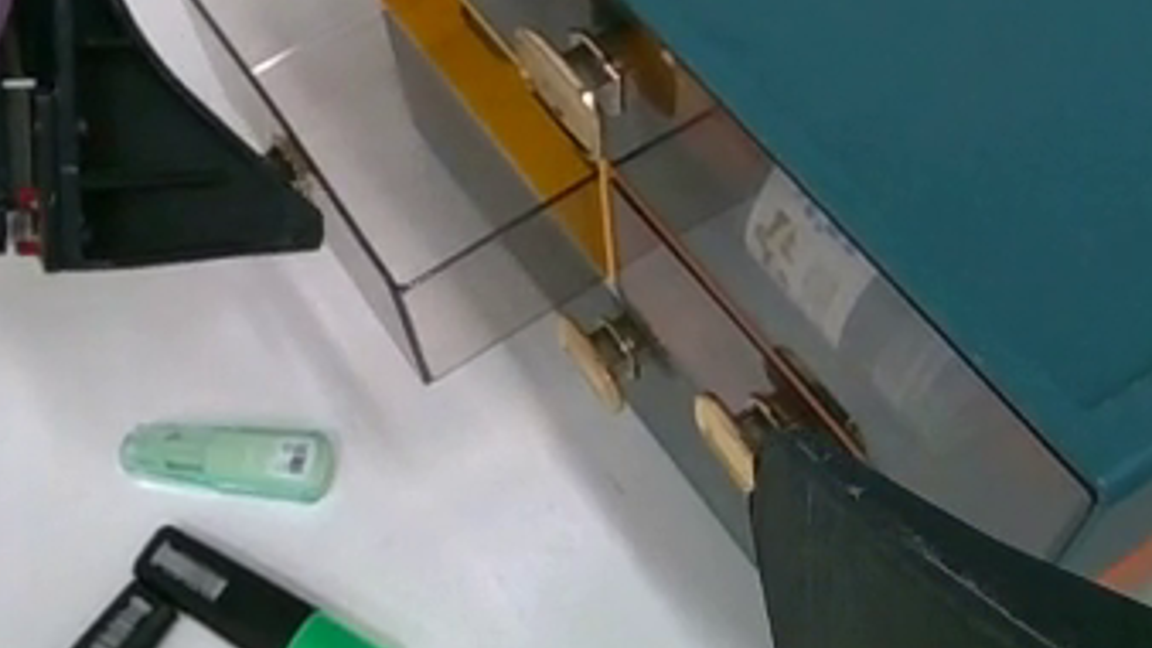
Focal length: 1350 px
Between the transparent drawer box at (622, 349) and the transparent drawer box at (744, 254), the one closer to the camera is the transparent drawer box at (744, 254).
